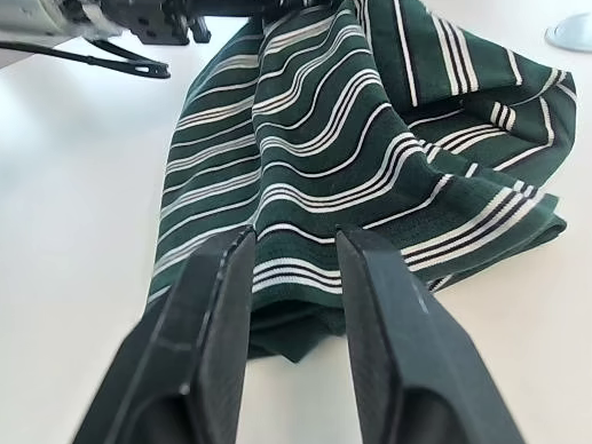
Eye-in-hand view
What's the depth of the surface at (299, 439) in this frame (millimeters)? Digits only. 112
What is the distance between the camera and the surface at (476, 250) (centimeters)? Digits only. 13.1
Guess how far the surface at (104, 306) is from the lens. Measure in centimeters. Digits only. 18.0
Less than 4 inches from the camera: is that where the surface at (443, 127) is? no
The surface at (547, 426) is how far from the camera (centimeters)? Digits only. 9.8
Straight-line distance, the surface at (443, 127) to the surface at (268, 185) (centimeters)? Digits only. 9.8
